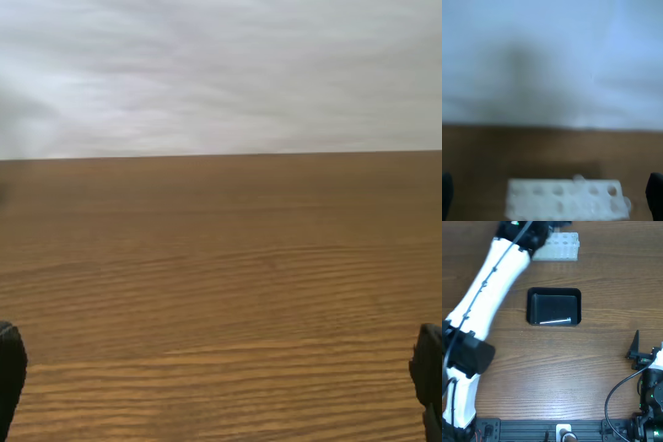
How far from the camera would you say the point at (82, 341) is, in m? Answer: ~0.310 meters
How far off is the point at (431, 231) from whoever took this picture, in m? Answer: ~0.482 meters
How much further from the lens than the point at (48, 405) is the white wall at (231, 74), in m? Answer: ~0.313 meters
Which is farther from the spot the photo was taken from, the point at (232, 137) or the point at (62, 385)? Answer: The point at (232, 137)
Does the camera see the point at (179, 250) from a shorter distance than the point at (417, 407)? Answer: Nope
